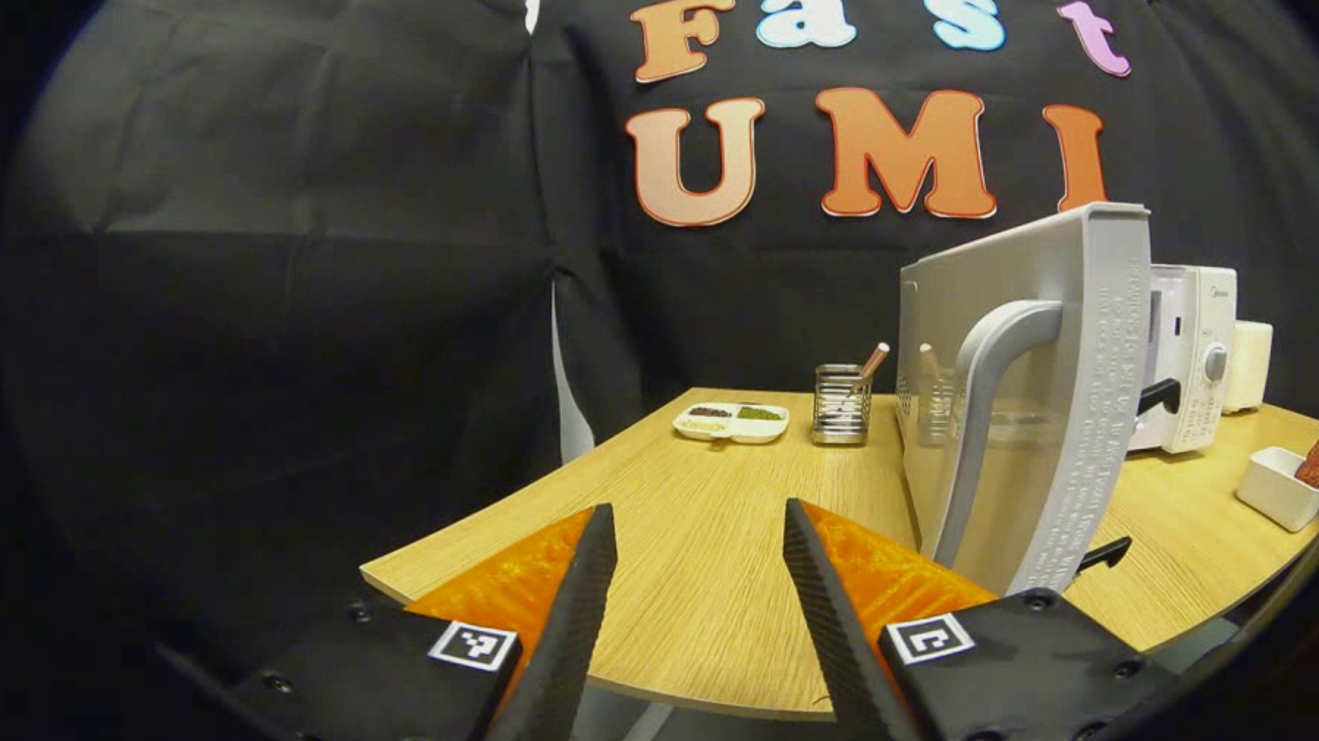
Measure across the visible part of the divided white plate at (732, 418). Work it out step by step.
Actual size ≈ 15.8 cm
Opposite edges: (676, 418), (787, 426)
Size in pixels = √((787 - 676)² + (426 - 418)²) = 111 px
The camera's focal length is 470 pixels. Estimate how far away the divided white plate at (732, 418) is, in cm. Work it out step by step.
Distance from the camera = focal length × actual size / size in pixels = 470 × 15.8 / 111 = 66.9 cm
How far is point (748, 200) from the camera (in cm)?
94.9
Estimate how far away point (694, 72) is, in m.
0.963
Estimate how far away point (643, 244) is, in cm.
104.4
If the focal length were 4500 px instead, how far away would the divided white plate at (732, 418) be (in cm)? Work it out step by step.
Distance from the camera = focal length × actual size / size in pixels = 4500 × 15.8 / 111 = 640.5 cm
